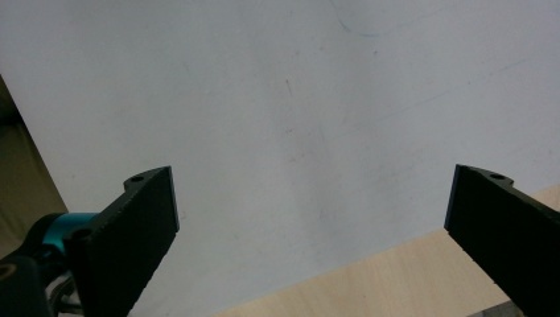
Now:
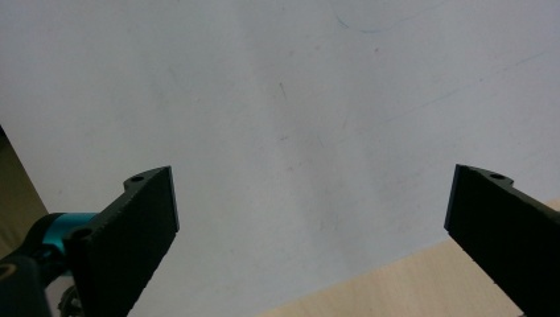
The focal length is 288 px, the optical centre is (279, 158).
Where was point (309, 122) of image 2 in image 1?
[312, 117]
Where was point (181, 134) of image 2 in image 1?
[192, 124]
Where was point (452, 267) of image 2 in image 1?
[440, 257]
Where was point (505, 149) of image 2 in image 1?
[490, 147]
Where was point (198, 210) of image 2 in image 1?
[205, 197]
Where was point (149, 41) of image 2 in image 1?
[165, 37]
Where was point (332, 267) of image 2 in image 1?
[329, 254]
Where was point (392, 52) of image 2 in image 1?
[390, 55]
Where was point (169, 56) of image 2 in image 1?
[183, 51]
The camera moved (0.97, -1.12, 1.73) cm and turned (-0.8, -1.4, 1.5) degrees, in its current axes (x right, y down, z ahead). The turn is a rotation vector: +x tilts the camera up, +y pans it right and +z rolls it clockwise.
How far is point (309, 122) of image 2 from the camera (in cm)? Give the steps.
Match in image 1: (312, 117)
Lens distortion: small
Corrected for the turn = (312, 117) rotated by (0.8, 1.4, -1.5) degrees = (318, 112)
Parallax in y = 112 − 122 = -10 px
Pixels from centre = 112 − 158 = -46 px
Depth = (focal length × move down − pixels from centre × move ahead) / parallax = (288 × (-1.12) − (-46) × 1.73) / (-10) = (-322.56 − (-79.58)) / (-10) = -242.98 / (-10) = 24.3 cm
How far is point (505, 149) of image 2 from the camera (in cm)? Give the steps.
Match in image 1: (490, 147)
Lens distortion: small
Corrected for the turn = (490, 147) rotated by (0.8, 1.4, -1.5) degrees = (501, 137)
Parallax in y = 137 − 149 = -12 px
Pixels from centre = 137 − 158 = -21 px
Depth = (focal length × move down − pixels from centre × move ahead) / parallax = (288 × (-1.12) − (-21) × 1.73) / (-12) = (-322.56 − (-36.33)) / (-12) = -286.23 / (-12) = 23.9 cm
